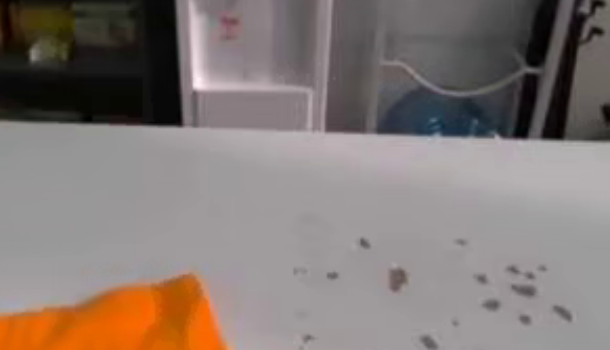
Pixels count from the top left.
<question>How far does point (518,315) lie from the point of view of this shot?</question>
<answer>31.0 cm</answer>
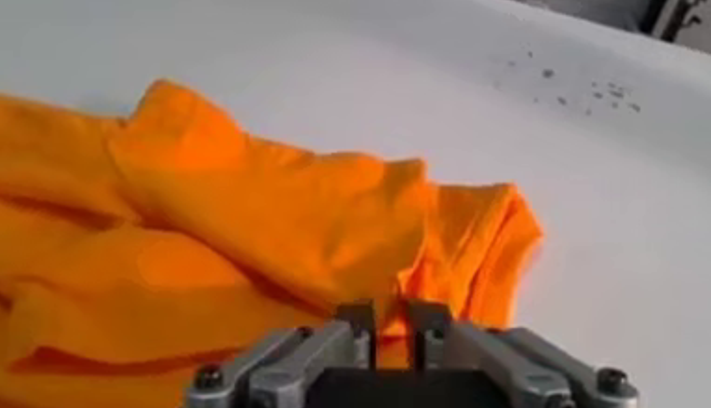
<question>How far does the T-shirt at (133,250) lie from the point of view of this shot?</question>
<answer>24.6 cm</answer>
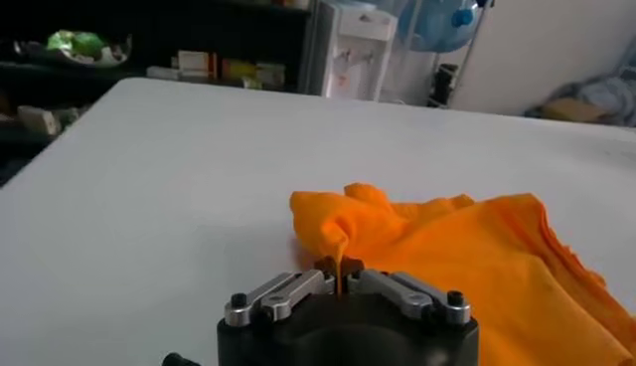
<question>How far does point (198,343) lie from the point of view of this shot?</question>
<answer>19.7 cm</answer>
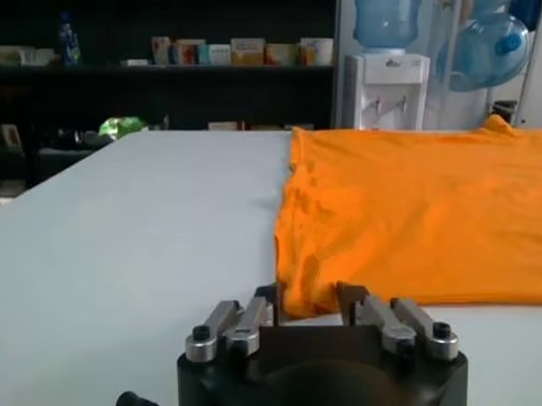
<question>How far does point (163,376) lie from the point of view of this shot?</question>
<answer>17.9 cm</answer>
